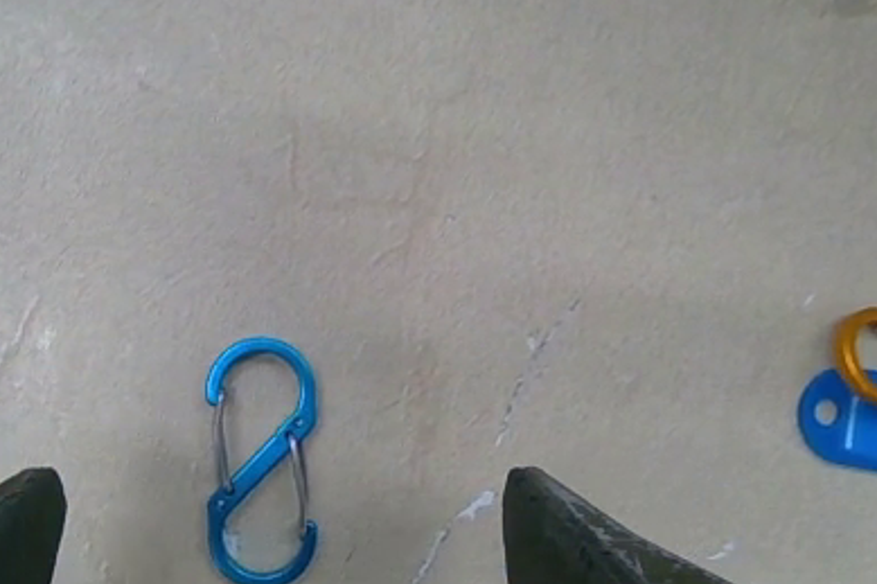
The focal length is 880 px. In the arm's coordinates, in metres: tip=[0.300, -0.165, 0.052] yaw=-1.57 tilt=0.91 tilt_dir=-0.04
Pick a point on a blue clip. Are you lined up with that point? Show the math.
Blue clip: pixel (285, 445)
Going straight down, the gripper lands at: (277, 474)
Error right in the picture ≈ 0.002 m
Error up in the picture ≈ 0.006 m
Picture right, in the arm's axes = (cos(yaw), sin(yaw)) = (cos(-1.57), sin(-1.57)) = (0.001, -1.000)
Picture up, in the arm's axes = (-sin(yaw), cos(yaw)) = (1.000, 0.001)
Move = error right × picture right + error up × picture up = 0.002 × (0.001, -1.000) + 0.006 × (1.000, 0.001) = (0.006, -0.002) m
Target = tip + move = (0.300, -0.165) + (0.006, -0.002) = (0.306, -0.167) m
Length of the move = √(0.006² + (-0.002)²) = 0.006 m
Lined up (within 0.02 m)? 0.006 < 0.02, so yes
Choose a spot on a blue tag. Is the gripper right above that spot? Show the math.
Blue tag: pixel (846, 429)
Going straight down, the gripper lands at: (277, 474)
Error right in the picture ≈ 0.125 m
Error up in the picture ≈ 0.010 m
Picture right, in the arm's axes = (cos(yaw), sin(yaw)) = (cos(-1.57), sin(-1.57)) = (0.001, -1.000)
Picture up, in the arm's axes = (-sin(yaw), cos(yaw)) = (1.000, 0.001)
Move = error right × picture right + error up × picture up = 0.125 × (0.001, -1.000) + 0.010 × (1.000, 0.001) = (0.010, -0.125) m
Target = tip + move = (0.300, -0.165) + (0.010, -0.125) = (0.310, -0.290) m
Length of the move = √(0.010² + (-0.125)²) = 0.125 m
Lined up (within 0.02 m)? 0.125 ≥ 0.02, so no
